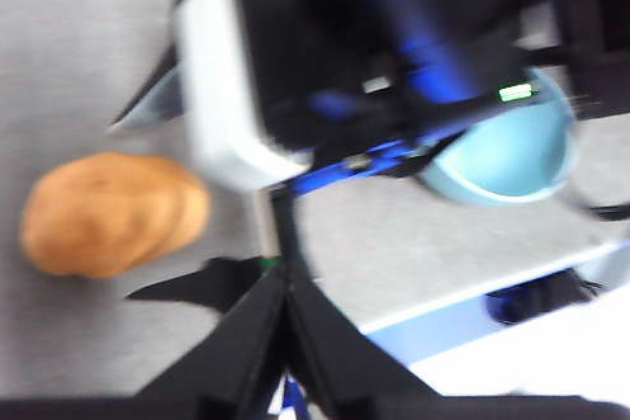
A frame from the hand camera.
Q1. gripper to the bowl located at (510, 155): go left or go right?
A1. From what I can see, right.

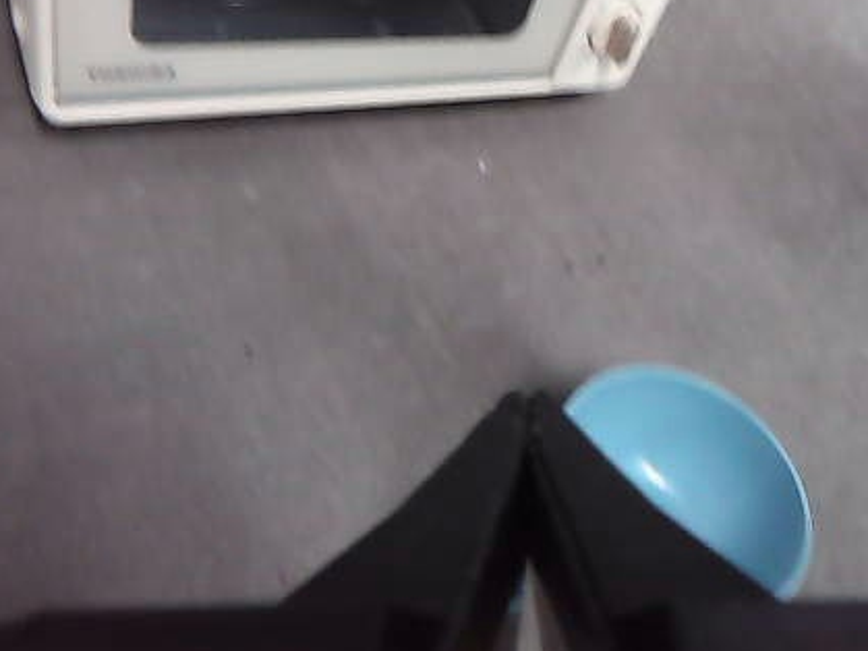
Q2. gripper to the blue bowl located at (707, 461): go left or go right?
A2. From what I can see, right.

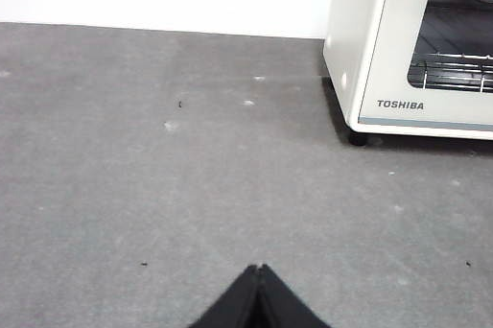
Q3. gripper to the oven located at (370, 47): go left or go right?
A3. From what I can see, right.

